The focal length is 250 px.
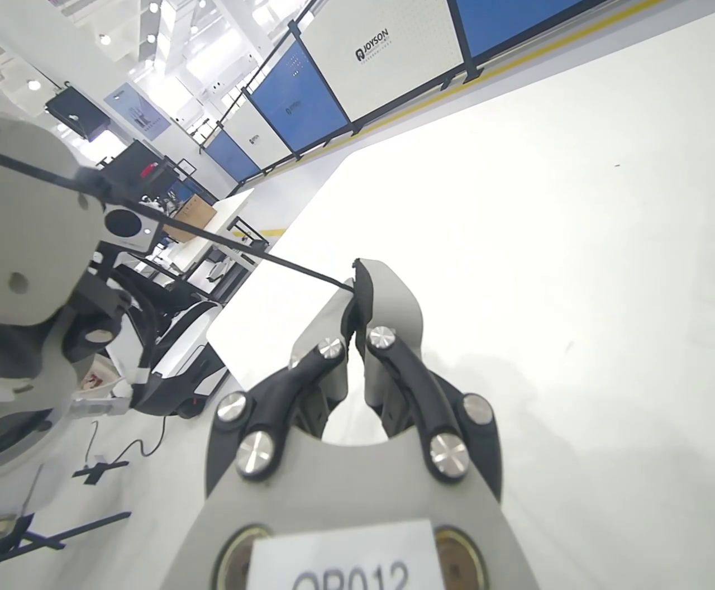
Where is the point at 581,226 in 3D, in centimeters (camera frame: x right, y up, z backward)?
(17.7, 4.4, -21.1)

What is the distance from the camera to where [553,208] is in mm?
236

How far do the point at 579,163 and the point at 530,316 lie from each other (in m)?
0.17

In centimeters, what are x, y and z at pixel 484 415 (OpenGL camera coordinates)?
(3.0, -3.7, -6.6)

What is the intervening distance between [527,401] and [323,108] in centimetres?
324.7

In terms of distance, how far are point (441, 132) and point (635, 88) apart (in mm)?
246

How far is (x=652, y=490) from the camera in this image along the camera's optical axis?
0.382 feet

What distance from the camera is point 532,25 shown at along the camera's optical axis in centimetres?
162.1

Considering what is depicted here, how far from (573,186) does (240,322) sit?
0.52 meters

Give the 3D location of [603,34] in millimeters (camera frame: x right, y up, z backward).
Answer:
(1264, 1331, -1357)

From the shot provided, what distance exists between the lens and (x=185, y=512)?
1.12m

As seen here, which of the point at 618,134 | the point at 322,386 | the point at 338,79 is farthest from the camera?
the point at 338,79

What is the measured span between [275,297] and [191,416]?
1.53 meters

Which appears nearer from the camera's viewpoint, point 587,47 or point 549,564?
point 549,564

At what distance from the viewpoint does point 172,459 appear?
1.38 metres

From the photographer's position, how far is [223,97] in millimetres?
4025

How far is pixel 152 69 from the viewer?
3736 millimetres

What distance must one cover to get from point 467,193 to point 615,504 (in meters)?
0.29

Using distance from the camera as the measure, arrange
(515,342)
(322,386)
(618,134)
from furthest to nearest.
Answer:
1. (618,134)
2. (515,342)
3. (322,386)

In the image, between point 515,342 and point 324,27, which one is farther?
point 324,27

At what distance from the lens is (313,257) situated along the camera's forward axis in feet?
1.45

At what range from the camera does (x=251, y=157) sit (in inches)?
151.09

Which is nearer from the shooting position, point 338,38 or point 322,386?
point 322,386
